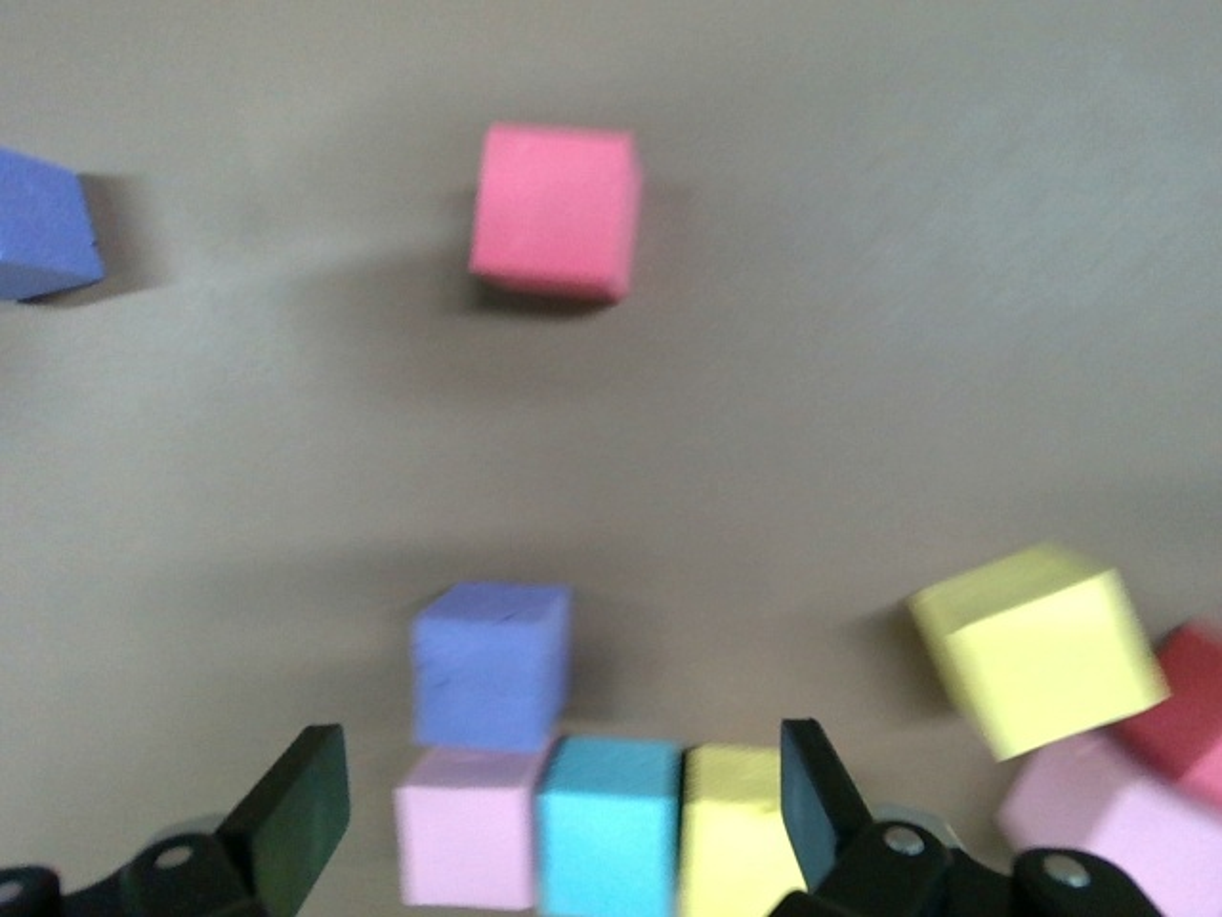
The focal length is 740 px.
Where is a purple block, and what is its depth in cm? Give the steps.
Location: (464, 807)
Opposite edges: (398, 829), (533, 829)
Apparent size = 533 - 398 = 135 px
True size ~ 6.5 cm
Depth = focal length * true size / apparent size = 740 * 6.5 / 135 = 35.6 cm
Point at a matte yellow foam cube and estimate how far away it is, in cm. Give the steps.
Location: (1033, 635)
Opposite edges: (1002, 558), (1073, 733)
Apparent size = sqrt((1073 - 1002)**2 + (733 - 558)**2) = 189 px
True size ~ 8.1 cm
Depth = focal length * true size / apparent size = 740 * 8.1 / 189 = 31.7 cm
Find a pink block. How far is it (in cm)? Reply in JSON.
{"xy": [558, 201], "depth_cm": 31.0}
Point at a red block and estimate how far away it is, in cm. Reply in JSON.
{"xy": [1177, 734], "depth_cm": 31.7}
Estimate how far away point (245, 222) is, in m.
0.392
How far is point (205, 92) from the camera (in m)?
0.388
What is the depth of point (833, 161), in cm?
35.1
